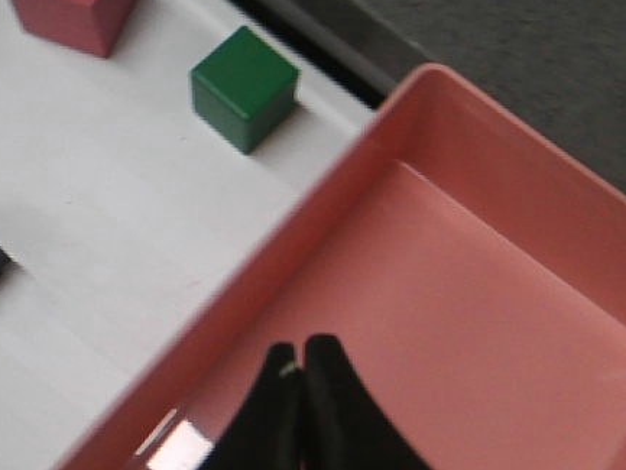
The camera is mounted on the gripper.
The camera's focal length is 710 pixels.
Depth reading at pixel 41,39? 467mm
What's the z-distance of pixel 52,378 from the camera? 405mm
Using depth, how far is pixel 321,440 from pixel 206,78? 359mm
